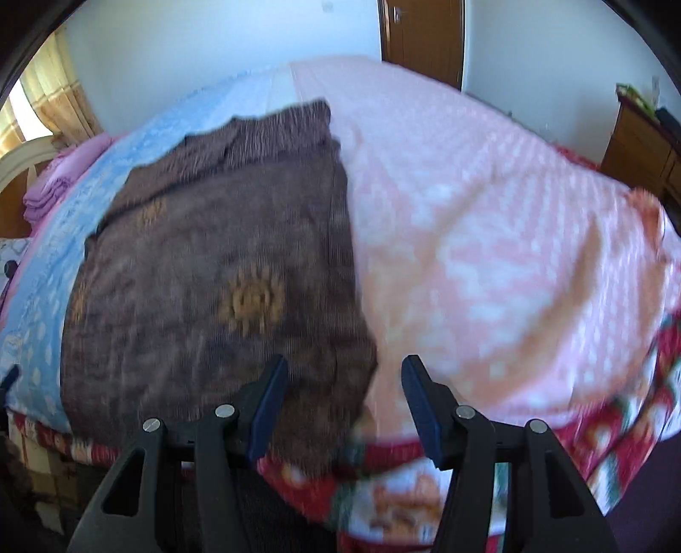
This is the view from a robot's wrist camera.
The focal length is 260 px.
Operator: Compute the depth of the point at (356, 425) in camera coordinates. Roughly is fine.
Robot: 0.12 m
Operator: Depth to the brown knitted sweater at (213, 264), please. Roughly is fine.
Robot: 0.21 m
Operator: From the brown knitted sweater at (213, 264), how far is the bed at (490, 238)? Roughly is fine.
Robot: 0.23 m
